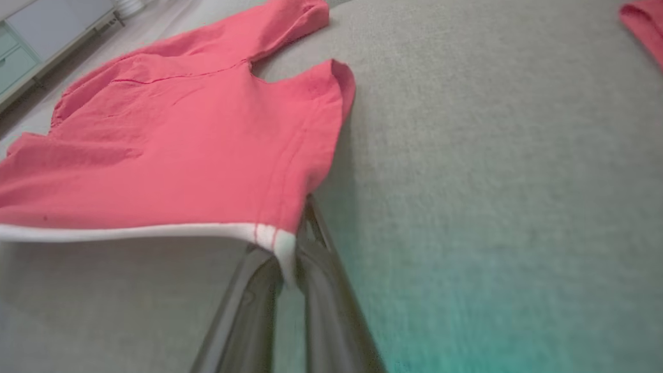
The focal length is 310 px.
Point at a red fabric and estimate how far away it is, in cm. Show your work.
Pixel: (183, 142)
Edges: (1, 223), (354, 88)
Span in the image = sqrt((354 - 1)^2 + (223 - 88)^2) = 378 px
Real span ≈ 21.5 cm
Depth = focal length * real span / span in the image = 310 * 21.5 / 378 = 17.6 cm
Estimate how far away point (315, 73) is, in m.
0.178
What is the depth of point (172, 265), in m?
0.158
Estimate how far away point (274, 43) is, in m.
0.261
